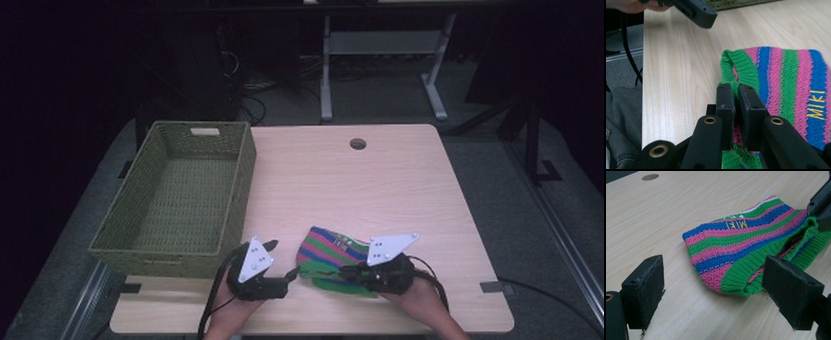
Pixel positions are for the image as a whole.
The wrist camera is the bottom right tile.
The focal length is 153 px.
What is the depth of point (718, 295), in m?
0.171
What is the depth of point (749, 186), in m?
0.342
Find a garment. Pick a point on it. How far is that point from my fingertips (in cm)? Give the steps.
Where the fingertips would meet: at (713, 265), depth ~ 11.4 cm
Garment: at (734, 241), depth ~ 19.9 cm
Ahead = object depth - fingertip depth = 19.9 - 11.4 = 8.5 cm
Right of the fingertips ~ 3.5 cm
Down from the fingertips ~ -2.6 cm
Straight-line distance = sqrt(ahead**2 + right**2 + down**2) = sqrt(8.5**2 + 3.5**2 + (-2.6)**2) = 9.6 cm
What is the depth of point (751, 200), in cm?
29.8
